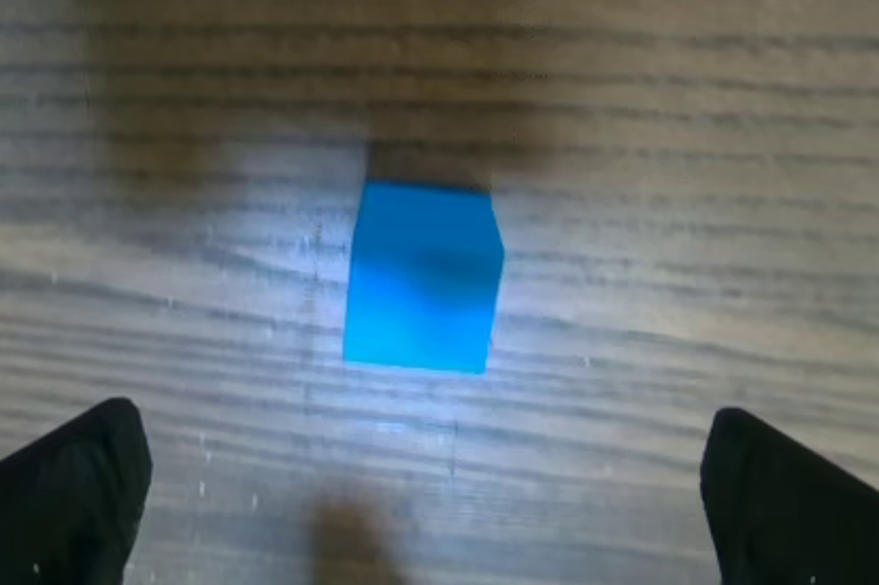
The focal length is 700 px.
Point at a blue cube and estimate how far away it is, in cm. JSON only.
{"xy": [426, 271], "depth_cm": 12.2}
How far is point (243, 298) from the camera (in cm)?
15.1
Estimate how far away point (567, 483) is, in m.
0.170
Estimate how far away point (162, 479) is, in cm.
16.8
